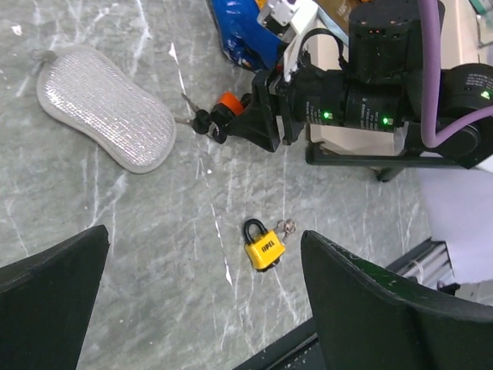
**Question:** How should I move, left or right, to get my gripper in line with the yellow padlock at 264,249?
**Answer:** right

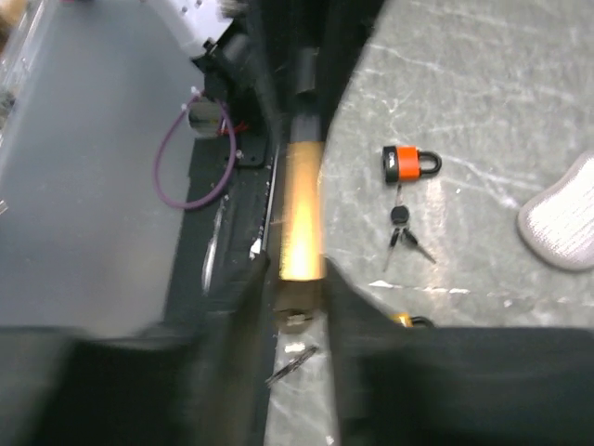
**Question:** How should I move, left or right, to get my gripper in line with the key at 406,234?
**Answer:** right

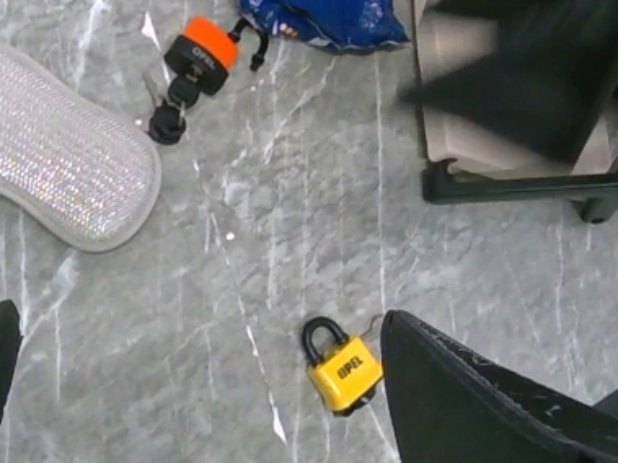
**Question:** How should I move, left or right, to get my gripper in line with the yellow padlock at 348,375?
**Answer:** right

